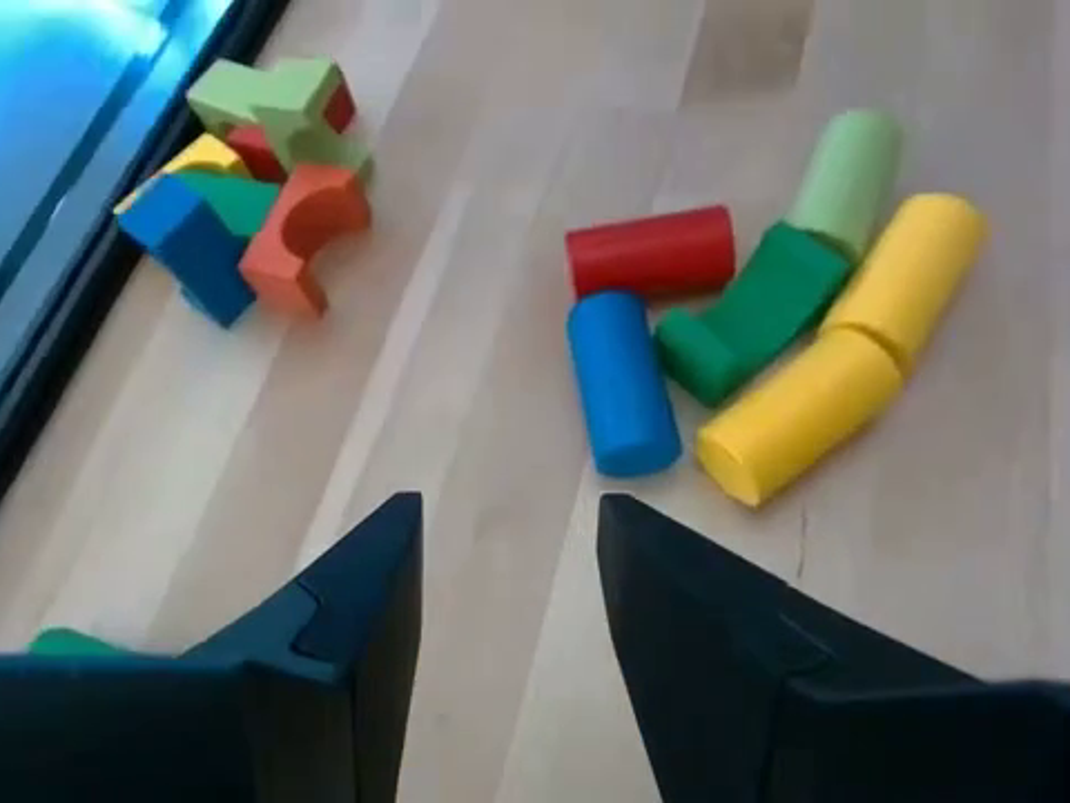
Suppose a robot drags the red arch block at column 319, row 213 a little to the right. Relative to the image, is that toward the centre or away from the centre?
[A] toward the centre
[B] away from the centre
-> [A] toward the centre
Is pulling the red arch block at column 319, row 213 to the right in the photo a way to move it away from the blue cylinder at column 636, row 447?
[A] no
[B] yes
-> [A] no
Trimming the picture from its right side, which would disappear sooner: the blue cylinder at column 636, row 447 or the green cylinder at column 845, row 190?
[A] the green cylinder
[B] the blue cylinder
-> [A] the green cylinder
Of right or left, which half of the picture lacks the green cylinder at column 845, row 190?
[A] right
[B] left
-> [B] left
